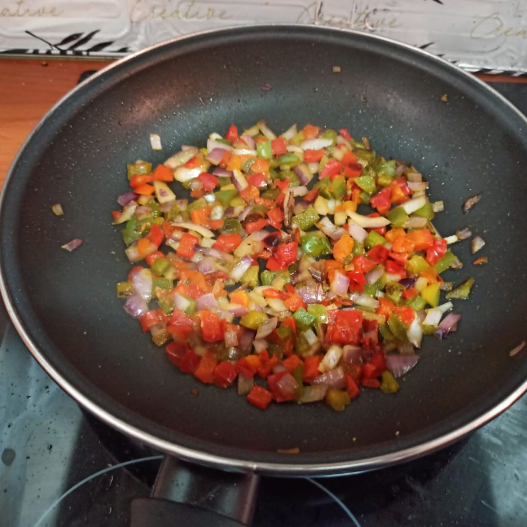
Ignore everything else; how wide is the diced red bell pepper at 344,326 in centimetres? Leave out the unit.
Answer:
1.8
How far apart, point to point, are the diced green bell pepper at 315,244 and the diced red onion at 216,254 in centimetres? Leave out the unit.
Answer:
4.7
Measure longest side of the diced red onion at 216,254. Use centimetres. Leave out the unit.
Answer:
1.8
